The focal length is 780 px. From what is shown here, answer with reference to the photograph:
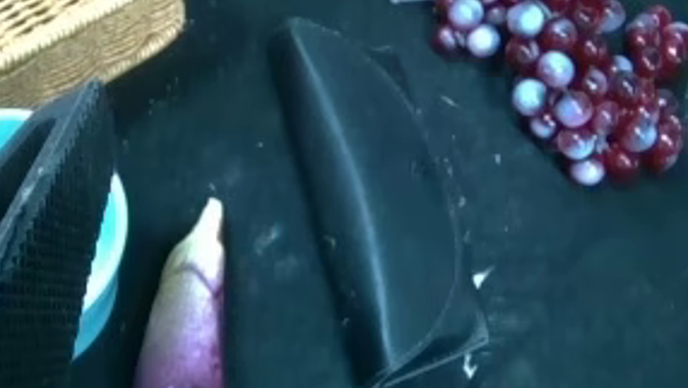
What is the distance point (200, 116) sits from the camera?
1.247ft

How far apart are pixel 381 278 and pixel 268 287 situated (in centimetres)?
5.5

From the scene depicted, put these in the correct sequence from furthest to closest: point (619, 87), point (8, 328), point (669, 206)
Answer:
point (669, 206)
point (619, 87)
point (8, 328)

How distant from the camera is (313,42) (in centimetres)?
37.4

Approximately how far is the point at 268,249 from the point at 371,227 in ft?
0.174

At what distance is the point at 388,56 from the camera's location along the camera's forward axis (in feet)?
1.393

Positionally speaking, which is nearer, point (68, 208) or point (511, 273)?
point (68, 208)

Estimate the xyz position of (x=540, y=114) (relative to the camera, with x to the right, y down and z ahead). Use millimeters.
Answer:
(103, -42, 407)

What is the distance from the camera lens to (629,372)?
39.5 centimetres

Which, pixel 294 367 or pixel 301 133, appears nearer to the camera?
pixel 294 367

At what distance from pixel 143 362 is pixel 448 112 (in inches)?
8.17

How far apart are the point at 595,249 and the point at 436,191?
105mm

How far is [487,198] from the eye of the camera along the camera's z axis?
408 millimetres

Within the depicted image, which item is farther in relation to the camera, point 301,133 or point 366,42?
point 366,42

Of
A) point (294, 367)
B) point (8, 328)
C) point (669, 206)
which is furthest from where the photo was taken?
point (669, 206)

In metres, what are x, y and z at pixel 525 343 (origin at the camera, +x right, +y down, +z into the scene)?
(0.088, 0.071, 0.384)

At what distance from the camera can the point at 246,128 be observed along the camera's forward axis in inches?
15.15

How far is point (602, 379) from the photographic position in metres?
0.389

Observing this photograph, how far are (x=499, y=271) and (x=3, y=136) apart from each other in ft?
0.795

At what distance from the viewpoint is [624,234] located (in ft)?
1.391

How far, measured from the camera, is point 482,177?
0.412 meters

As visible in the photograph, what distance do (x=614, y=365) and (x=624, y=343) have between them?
0.043 ft

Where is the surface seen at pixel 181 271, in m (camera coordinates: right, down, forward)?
(-0.067, 0.031, 0.326)
